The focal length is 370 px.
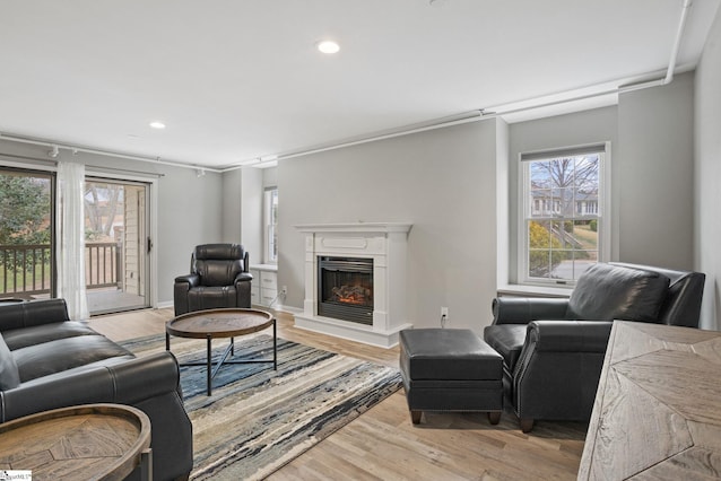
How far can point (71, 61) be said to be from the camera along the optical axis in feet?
8.15

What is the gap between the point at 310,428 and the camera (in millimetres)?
2209

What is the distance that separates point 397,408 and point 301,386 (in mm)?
760

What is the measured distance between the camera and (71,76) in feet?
8.88

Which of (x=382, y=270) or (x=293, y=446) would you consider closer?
(x=293, y=446)

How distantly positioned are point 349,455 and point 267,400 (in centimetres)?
86

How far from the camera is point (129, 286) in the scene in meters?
6.83

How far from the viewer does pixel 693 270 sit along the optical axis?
2.65 m

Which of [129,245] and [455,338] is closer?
[455,338]

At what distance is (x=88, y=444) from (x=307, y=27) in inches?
84.0

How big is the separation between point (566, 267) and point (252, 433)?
3.15m

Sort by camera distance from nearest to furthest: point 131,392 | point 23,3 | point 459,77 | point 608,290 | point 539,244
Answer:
point 131,392 < point 23,3 < point 608,290 < point 459,77 < point 539,244

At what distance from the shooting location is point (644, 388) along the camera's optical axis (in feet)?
2.46

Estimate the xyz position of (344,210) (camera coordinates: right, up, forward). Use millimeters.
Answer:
(-207, 381, 4706)

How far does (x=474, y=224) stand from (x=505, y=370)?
169 cm

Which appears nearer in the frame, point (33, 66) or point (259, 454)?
point (259, 454)

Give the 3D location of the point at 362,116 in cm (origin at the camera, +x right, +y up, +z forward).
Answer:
(2, 123, 367)

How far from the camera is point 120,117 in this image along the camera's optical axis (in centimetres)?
366

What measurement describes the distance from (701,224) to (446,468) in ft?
7.47

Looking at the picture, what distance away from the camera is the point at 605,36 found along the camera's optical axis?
2.22 m

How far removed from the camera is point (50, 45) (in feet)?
7.45

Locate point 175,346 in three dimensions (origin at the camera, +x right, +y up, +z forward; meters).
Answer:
(-1.89, -1.08, 3.80)

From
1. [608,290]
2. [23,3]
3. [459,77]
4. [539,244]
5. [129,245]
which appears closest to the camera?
[23,3]
